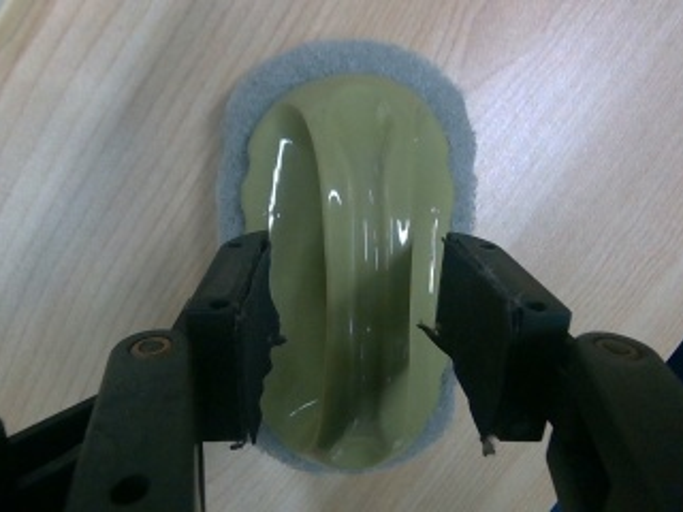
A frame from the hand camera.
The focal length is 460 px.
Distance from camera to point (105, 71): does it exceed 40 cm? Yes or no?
no
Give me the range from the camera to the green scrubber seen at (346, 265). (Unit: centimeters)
9.9 cm
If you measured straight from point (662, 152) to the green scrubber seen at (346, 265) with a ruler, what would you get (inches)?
5.5 in
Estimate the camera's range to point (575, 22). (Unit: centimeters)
16.1 cm
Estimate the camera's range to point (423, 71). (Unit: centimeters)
15.5 cm
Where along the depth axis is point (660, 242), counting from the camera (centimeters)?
17.6 cm
